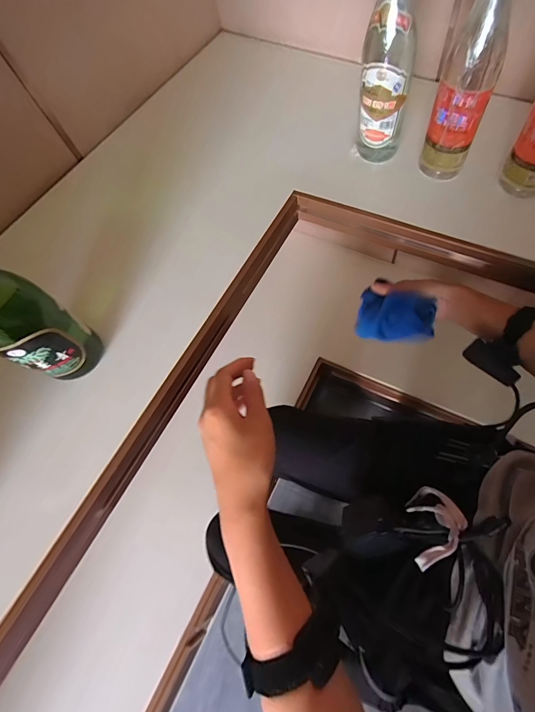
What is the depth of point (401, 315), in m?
0.547
